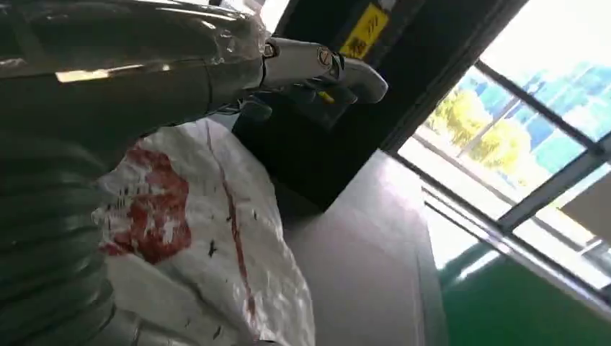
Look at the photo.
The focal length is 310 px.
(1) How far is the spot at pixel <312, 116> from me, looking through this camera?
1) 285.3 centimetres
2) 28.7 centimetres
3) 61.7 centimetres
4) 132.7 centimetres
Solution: 2
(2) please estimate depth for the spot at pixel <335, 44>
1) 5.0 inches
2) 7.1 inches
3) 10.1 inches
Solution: 3
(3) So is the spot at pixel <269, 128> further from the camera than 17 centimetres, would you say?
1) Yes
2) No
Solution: 1
